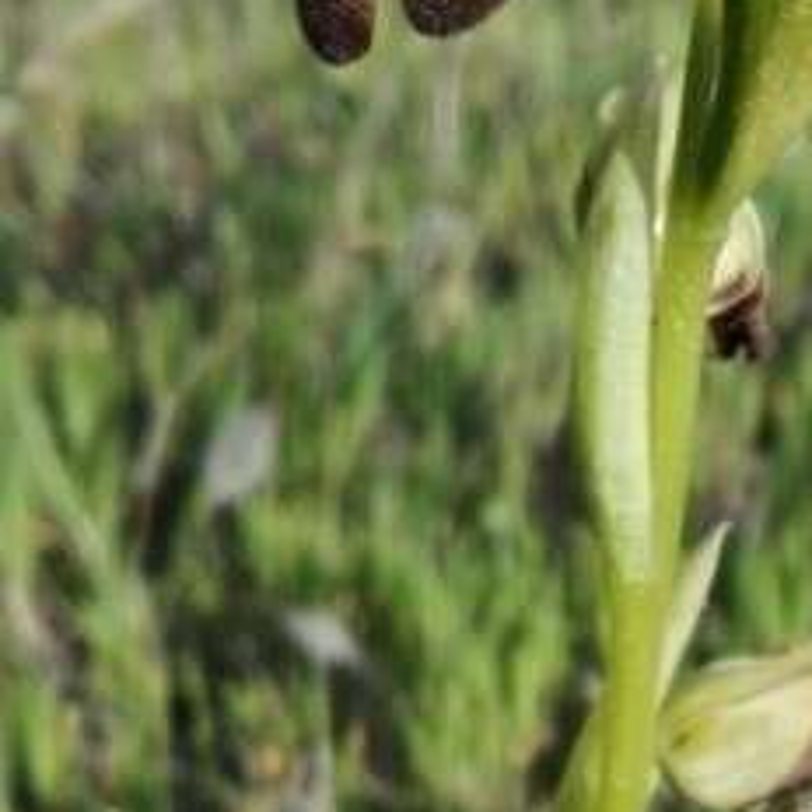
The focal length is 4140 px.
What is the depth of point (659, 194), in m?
0.21
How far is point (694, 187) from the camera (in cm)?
20.4
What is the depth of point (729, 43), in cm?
20.2
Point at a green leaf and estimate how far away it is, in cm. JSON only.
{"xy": [617, 369], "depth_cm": 20.4}
